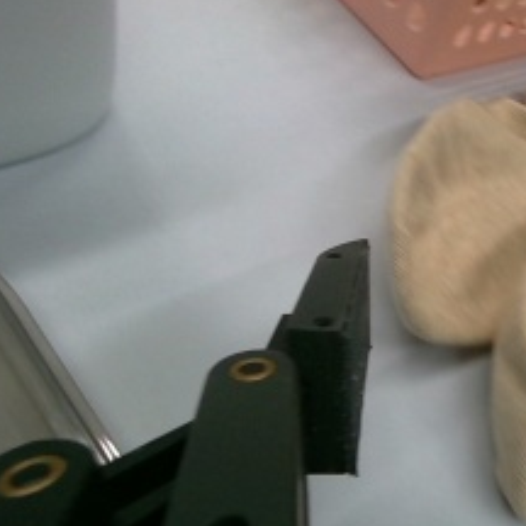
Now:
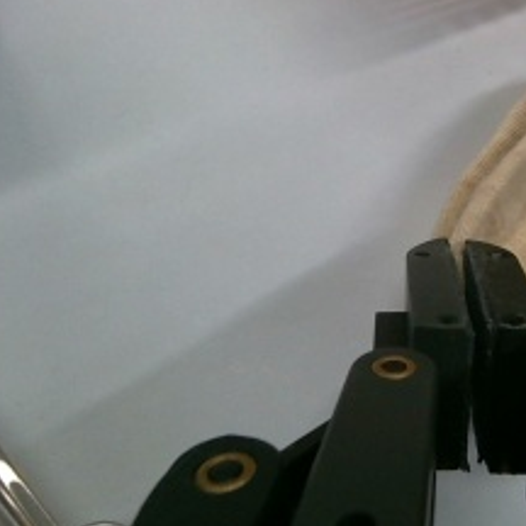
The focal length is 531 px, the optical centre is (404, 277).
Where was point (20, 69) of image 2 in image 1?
[133, 142]
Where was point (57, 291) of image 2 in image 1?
[160, 323]
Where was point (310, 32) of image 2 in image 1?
[361, 123]
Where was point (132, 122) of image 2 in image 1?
[219, 190]
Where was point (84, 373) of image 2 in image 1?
[180, 392]
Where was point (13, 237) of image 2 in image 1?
[126, 277]
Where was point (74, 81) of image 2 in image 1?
[174, 154]
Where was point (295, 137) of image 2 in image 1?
[349, 209]
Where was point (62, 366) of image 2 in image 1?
[163, 385]
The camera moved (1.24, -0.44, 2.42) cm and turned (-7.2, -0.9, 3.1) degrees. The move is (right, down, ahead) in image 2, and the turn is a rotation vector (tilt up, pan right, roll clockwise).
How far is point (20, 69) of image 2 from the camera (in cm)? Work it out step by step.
Match in image 1: (133, 142)
Lens distortion: small
Without the rotation = (133, 142) rotated by (7.2, 0.9, -3.1) degrees = (124, 85)
Shift in x = 124 - 20 = 104 px
Pixels from centre = 124 - 404 = -280 px
Depth = (focal length * move right - pixels from centre * move ahead) / shift = (531 * 1.24 - (-280) * 2.42) / 104 = (658.44 - (-677.6)) / 104 = 1336.04 / 104 = 12.8 cm
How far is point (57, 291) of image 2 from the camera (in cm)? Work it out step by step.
Match in image 1: (160, 323)
Lens distortion: small
Without the rotation = (160, 323) rotated by (7.2, 0.9, -3.1) degrees = (172, 269)
Shift in x = 172 - 57 = 115 px
Pixels from centre = 172 - 404 = -232 px
Depth = (focal length * move right - pixels from centre * move ahead) / shift = (531 * 1.24 - (-232) * 2.42) / 115 = (658.44 - (-561.44)) / 115 = 1219.88 / 115 = 10.6 cm
